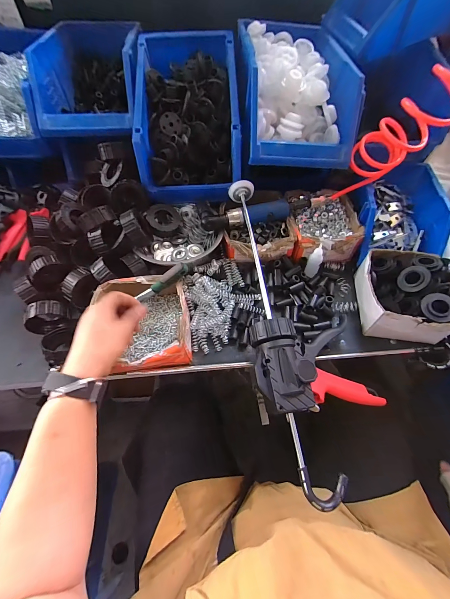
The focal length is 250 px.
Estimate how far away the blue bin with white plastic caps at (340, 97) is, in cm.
52.1
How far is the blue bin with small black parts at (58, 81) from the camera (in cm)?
58.3
